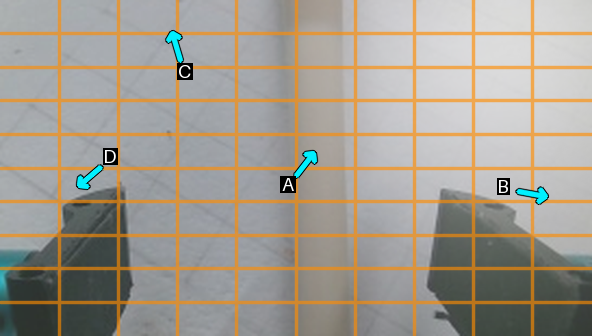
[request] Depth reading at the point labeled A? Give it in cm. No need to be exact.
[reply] Estimated at 14 centimeters.
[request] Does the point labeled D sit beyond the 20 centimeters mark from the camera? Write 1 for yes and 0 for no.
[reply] 0
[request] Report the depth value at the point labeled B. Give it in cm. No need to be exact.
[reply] 14 centimeters.
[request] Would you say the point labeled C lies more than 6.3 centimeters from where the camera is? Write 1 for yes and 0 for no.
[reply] 1
